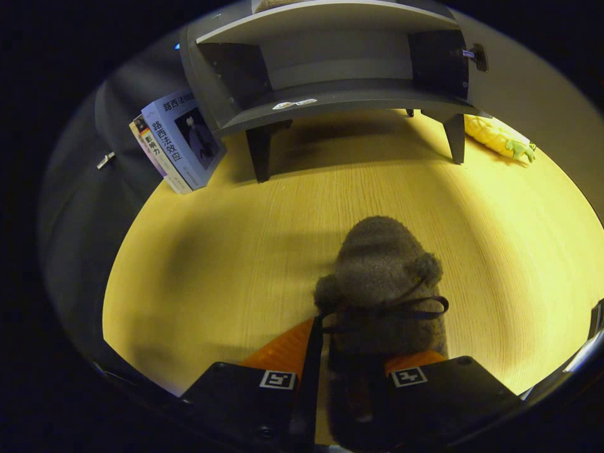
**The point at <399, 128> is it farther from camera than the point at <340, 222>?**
yes

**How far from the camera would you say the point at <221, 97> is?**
~0.234 meters

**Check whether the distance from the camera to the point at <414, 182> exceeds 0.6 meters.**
no

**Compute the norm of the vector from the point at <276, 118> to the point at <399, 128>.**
~0.307 meters

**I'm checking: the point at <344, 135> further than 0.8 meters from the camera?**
no

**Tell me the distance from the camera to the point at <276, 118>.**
~0.225 meters

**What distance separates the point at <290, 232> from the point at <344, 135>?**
~0.284 meters

